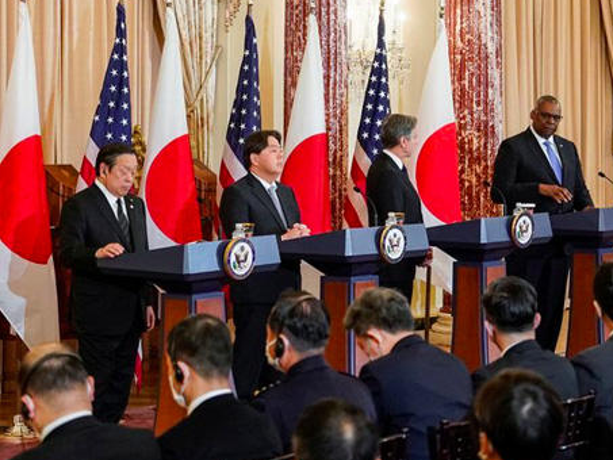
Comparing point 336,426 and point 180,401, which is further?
point 180,401

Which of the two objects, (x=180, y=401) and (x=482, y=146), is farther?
(x=482, y=146)

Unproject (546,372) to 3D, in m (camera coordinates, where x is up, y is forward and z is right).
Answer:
(-0.47, 4.39, 0.78)

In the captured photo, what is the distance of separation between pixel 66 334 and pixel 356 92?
3.89 m

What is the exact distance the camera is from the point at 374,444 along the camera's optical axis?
9.00 ft

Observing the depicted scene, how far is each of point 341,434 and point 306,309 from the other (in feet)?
4.48

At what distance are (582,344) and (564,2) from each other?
5.74 m

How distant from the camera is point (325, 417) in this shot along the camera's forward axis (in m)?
2.74

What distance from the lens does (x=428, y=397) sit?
419cm

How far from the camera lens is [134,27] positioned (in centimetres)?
937

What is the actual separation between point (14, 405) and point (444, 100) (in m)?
3.62

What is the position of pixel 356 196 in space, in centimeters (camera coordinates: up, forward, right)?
(22, 897, 34)

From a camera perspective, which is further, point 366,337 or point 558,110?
point 558,110

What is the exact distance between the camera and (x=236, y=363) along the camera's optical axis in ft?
21.8

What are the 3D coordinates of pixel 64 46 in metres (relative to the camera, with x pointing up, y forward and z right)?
(1.24, 8.88, -1.63)

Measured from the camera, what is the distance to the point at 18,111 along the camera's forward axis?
23.2 feet

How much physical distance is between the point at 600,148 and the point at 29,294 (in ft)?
25.3

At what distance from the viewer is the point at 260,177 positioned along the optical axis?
6.76 m

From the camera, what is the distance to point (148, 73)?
9.49 metres

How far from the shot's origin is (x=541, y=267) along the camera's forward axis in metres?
7.95

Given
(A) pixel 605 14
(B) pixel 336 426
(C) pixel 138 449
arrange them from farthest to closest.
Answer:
(A) pixel 605 14 > (C) pixel 138 449 > (B) pixel 336 426

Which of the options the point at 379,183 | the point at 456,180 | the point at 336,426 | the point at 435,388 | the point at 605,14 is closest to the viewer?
the point at 336,426

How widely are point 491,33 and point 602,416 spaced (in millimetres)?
6182
